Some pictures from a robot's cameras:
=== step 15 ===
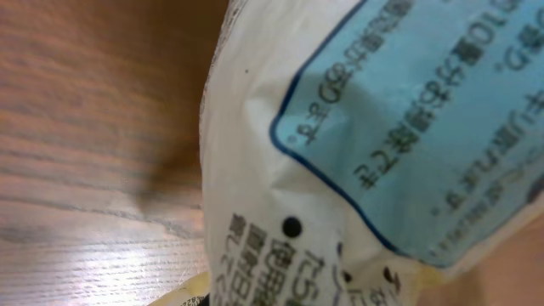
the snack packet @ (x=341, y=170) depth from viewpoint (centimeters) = 5.9
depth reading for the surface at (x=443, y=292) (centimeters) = 33.8
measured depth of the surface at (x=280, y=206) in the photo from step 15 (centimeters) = 5.9
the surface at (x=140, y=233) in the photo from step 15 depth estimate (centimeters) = 17.4
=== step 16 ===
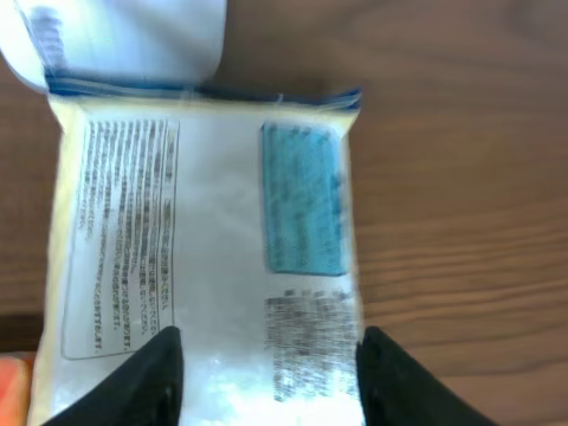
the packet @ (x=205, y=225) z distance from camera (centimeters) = 13.4
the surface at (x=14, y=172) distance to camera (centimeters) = 15.6
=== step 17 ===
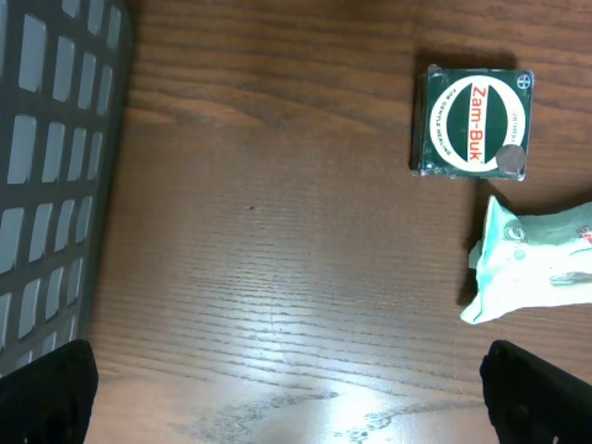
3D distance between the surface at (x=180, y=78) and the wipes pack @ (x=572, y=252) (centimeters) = 26.1
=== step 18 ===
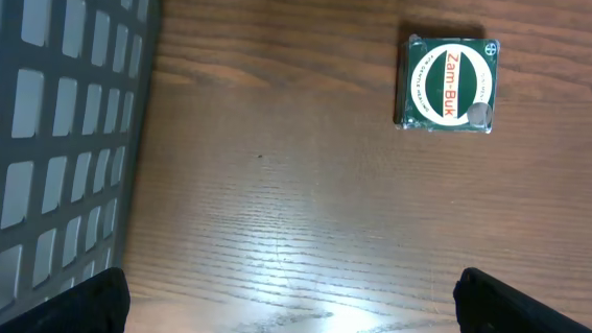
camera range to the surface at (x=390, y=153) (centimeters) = 26.6
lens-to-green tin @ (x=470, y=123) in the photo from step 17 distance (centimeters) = 23.5
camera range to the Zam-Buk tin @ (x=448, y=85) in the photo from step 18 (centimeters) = 23.6
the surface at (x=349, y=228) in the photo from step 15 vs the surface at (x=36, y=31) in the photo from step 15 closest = surface at (x=349, y=228) in the photo from step 15
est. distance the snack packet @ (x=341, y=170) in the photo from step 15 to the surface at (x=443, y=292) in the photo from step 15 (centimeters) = 38.0
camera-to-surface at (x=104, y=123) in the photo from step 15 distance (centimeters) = 15.4
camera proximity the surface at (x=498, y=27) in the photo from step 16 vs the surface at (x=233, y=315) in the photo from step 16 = surface at (x=233, y=315) in the photo from step 16
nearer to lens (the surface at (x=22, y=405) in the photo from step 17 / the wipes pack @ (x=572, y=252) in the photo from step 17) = surface at (x=22, y=405) in the photo from step 17
